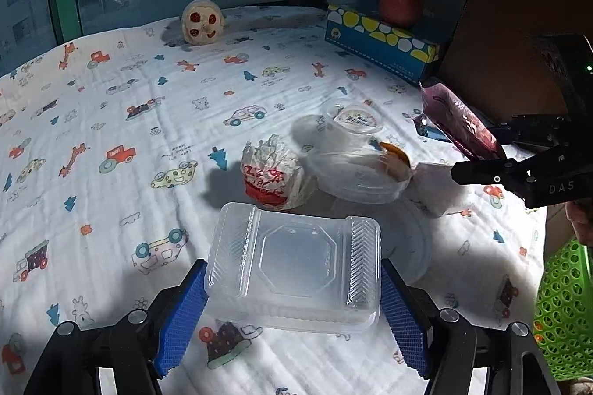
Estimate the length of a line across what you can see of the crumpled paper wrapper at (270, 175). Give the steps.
Real size: about 5.1 cm
Edge pixels: (245, 193), (298, 157)
Size in the image = sqrt((298 - 245)^2 + (193 - 157)^2) = 64 px
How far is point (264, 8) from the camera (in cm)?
54.7
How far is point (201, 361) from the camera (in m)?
0.147
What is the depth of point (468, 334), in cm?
6.0
